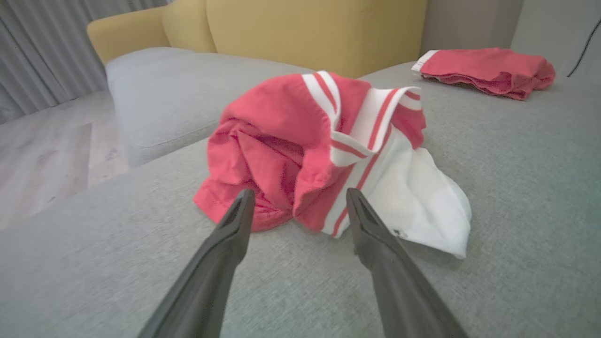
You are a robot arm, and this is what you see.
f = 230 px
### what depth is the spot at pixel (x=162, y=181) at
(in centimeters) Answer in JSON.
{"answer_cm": 24.1}

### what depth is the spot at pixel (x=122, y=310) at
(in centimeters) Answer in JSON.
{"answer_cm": 13.4}

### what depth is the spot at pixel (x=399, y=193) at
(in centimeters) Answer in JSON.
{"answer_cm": 14.7}

